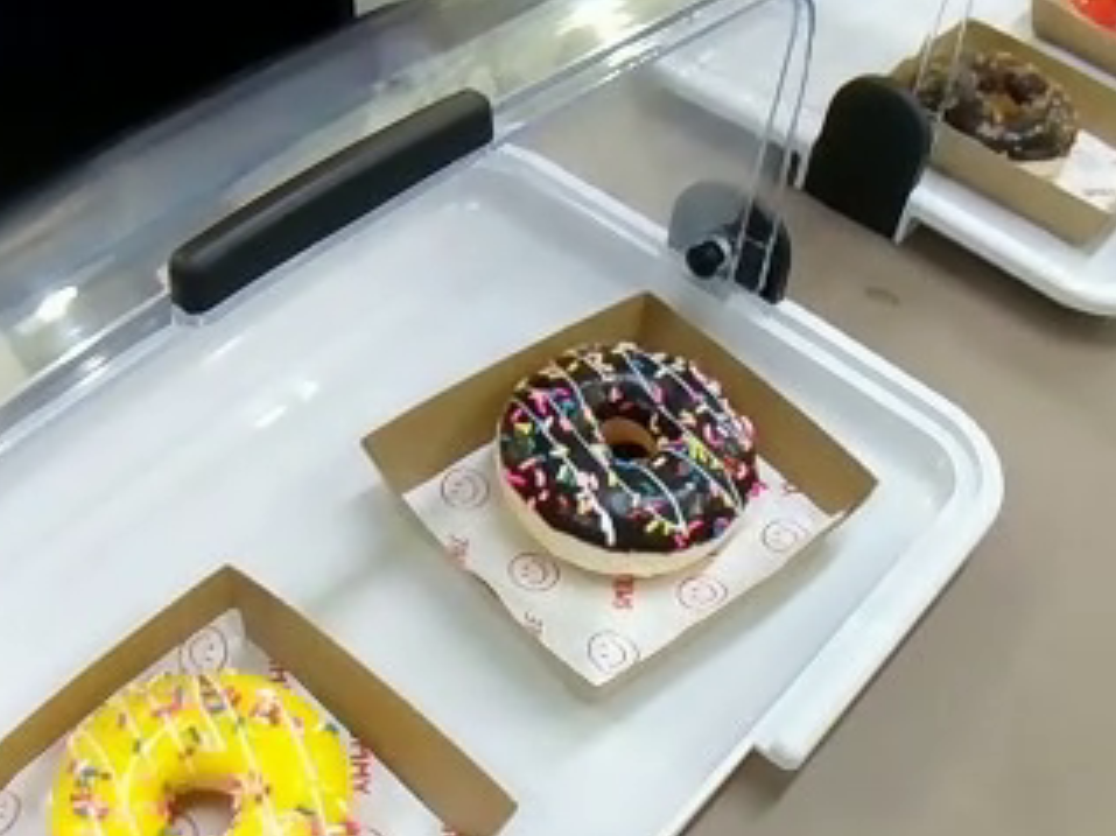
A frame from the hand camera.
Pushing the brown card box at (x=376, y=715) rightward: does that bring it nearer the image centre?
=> Yes
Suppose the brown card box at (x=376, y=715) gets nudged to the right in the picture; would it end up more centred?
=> Yes
